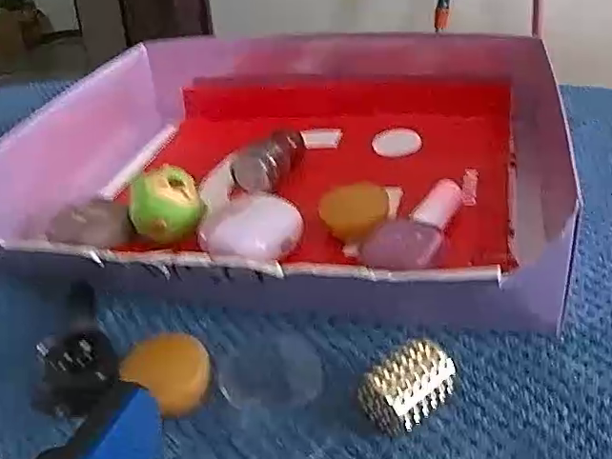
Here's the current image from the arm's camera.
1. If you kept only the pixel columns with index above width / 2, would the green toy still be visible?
No
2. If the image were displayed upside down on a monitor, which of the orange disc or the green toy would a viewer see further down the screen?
The green toy
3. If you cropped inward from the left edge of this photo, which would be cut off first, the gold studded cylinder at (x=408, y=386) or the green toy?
The green toy
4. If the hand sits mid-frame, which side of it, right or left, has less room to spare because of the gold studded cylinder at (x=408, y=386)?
Right
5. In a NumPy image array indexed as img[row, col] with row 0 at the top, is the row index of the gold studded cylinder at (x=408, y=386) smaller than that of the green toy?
No
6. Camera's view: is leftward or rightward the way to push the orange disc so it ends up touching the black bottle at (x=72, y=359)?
Leftward
